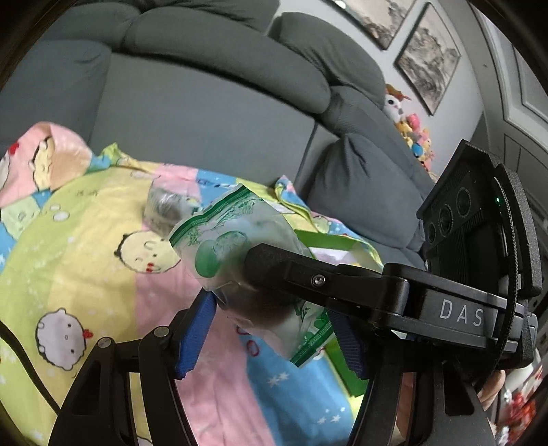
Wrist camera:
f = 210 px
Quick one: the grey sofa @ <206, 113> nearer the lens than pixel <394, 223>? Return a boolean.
true
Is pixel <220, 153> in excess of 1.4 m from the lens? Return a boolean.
false
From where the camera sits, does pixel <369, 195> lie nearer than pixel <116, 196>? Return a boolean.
false
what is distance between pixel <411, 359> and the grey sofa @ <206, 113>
0.676 m
